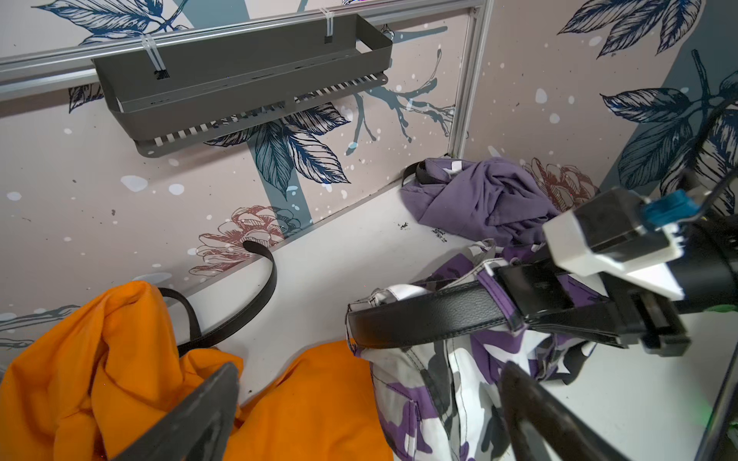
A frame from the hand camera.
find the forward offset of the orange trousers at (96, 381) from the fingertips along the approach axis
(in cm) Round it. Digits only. 13
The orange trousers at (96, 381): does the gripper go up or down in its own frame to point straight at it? down
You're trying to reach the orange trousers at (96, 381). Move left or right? left
